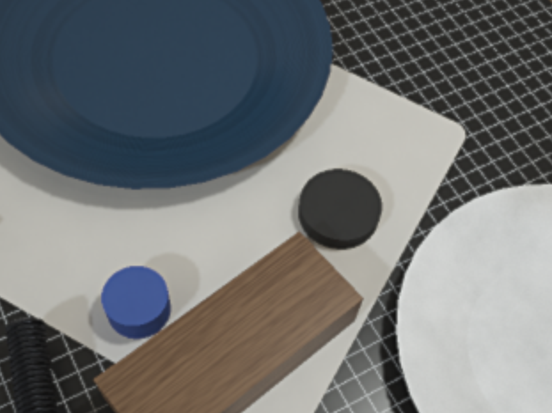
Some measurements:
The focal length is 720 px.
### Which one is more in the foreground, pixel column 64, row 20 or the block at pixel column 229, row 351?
the block at pixel column 229, row 351

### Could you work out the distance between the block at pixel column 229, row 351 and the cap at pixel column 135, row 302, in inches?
about 2.4 inches

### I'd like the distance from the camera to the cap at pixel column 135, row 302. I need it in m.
about 0.384 meters

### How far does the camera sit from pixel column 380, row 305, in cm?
about 41.2 centimeters

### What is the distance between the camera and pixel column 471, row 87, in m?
about 0.501 meters

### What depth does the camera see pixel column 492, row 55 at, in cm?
about 51.7 centimeters

